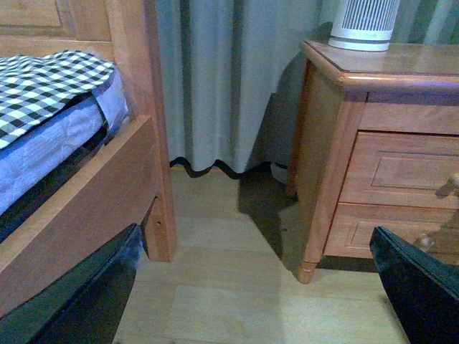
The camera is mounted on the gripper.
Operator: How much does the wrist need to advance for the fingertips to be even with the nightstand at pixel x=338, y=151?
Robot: The remaining forward travel before the fingers are even with the nightstand at pixel x=338, y=151 is 35.2 centimeters.
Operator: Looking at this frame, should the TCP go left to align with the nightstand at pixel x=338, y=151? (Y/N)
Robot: N
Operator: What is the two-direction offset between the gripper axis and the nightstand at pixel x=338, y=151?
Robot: To center the nightstand at pixel x=338, y=151 on the tool axis, the gripper moves 17.2 centimeters to the right and 13.2 centimeters down.
